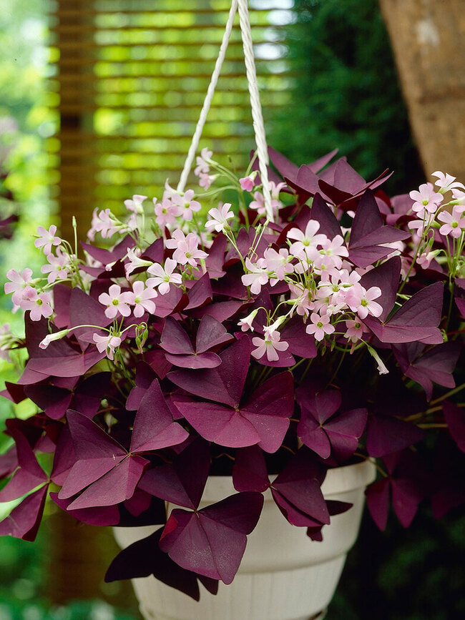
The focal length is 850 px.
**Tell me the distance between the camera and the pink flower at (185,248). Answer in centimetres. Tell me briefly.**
The pink flower at (185,248) sits about 53.9cm away.

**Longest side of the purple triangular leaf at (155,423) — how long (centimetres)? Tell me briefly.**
around 4.2cm

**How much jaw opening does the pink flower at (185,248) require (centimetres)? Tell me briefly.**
Roughly 2.3cm.

